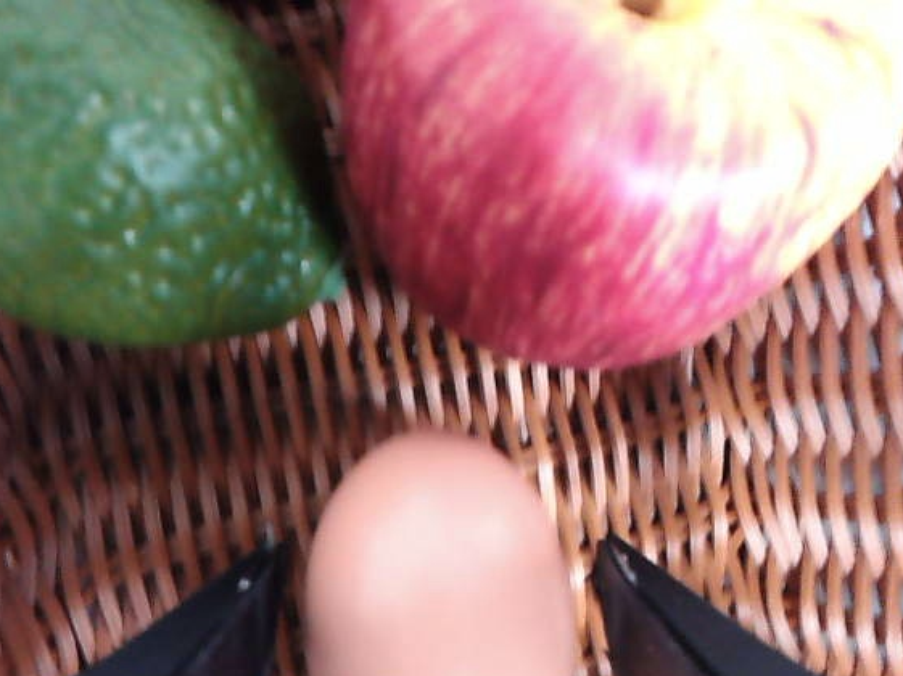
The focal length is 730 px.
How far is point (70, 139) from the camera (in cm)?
8.2
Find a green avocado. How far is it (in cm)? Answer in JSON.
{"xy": [126, 184], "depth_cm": 8.6}
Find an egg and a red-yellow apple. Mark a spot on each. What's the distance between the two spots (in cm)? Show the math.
Egg: pixel (440, 604), depth ≈ 10.3 cm
Red-yellow apple: pixel (586, 176), depth ≈ 7.2 cm
Gap in the image plane ≈ 5.3 cm
Depth gap = 10.3 - 7.2 = 3.1 cm
Total distance = √(gap in the image plane² + depth gap²) = √(5.3² + 3.1²) = 6.1 cm
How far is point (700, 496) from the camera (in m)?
0.152
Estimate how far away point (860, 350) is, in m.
0.122
